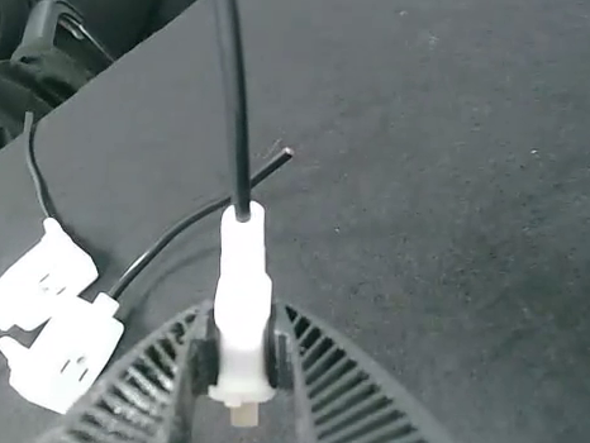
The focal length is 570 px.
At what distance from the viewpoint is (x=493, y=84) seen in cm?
24.6

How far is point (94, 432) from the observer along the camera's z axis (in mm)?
87

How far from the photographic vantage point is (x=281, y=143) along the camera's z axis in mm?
286

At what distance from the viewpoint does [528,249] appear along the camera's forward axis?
0.668 feet

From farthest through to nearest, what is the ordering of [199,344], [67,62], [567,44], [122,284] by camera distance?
[67,62] > [122,284] > [567,44] > [199,344]

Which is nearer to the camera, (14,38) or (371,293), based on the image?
(371,293)

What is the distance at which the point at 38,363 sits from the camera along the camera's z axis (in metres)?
0.250

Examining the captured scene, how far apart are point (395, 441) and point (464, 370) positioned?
115mm

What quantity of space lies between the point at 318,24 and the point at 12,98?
0.335 meters

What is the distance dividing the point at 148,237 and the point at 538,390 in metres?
0.196

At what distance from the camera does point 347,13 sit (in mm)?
310

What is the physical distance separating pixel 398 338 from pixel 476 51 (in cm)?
13.4

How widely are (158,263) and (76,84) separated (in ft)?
1.608

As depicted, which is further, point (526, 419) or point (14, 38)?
point (14, 38)

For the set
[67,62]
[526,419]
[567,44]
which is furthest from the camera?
[67,62]

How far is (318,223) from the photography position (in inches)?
9.90

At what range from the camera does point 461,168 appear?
232mm

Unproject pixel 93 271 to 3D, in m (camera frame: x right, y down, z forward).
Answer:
(-0.104, 0.026, 0.293)

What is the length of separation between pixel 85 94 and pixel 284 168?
0.192 meters

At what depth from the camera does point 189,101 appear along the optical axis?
0.338 m

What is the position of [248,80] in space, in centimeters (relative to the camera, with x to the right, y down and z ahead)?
(-2.6, -7.8, 32.1)

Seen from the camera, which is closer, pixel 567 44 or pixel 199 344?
pixel 199 344

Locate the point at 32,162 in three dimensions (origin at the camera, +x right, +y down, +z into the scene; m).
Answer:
(-0.173, -0.039, 0.380)
